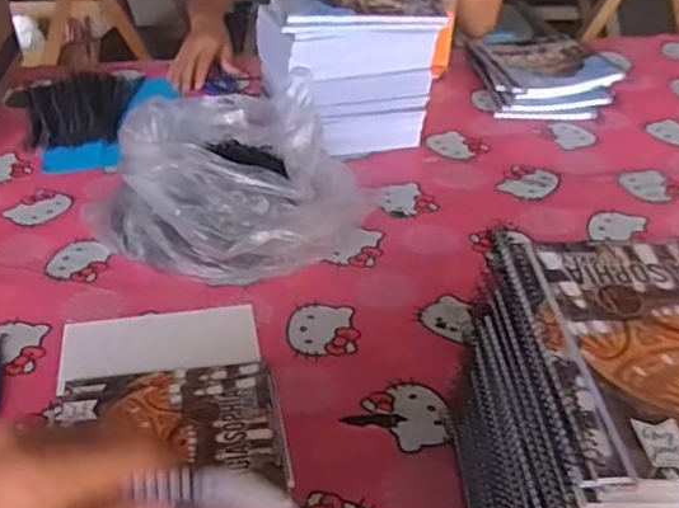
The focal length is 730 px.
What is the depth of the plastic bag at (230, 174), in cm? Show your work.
Endpoints: (92, 208), (372, 207)
Physical size ≈ 32.2 cm
Size in the image = √((372 - 92)² + (208 - 207)²) = 280 px
Depth = focal length · physical size / size in the image = 730 · 32.2 / 280 = 84.0 cm
